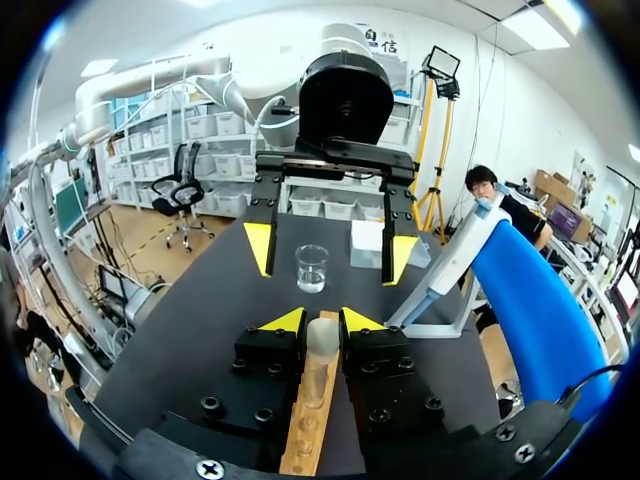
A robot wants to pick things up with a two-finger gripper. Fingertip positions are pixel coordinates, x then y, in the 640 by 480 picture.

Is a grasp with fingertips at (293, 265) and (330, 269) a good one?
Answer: Yes

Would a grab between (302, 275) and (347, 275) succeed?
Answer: No

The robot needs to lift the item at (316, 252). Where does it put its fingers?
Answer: [[291, 264], [332, 266]]

